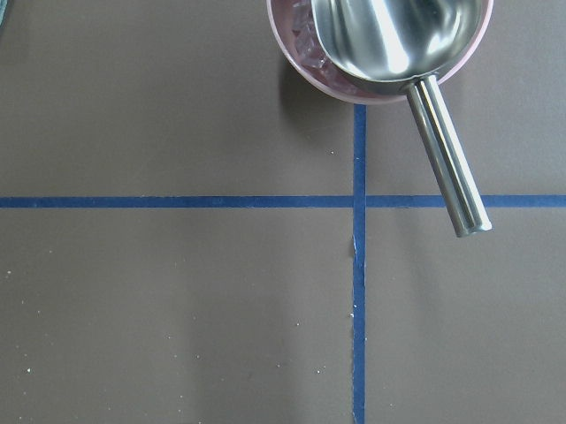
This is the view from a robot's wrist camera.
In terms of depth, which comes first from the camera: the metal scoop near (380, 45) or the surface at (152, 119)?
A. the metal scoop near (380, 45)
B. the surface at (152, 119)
A
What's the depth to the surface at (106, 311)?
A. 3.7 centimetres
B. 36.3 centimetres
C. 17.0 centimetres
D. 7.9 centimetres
B
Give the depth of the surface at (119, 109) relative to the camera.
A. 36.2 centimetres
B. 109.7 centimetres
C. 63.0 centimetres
A
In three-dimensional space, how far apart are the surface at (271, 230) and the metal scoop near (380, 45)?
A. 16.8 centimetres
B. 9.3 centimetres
A
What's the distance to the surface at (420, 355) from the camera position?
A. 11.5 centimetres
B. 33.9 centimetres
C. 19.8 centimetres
B
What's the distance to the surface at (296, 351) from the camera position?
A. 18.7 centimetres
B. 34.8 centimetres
B
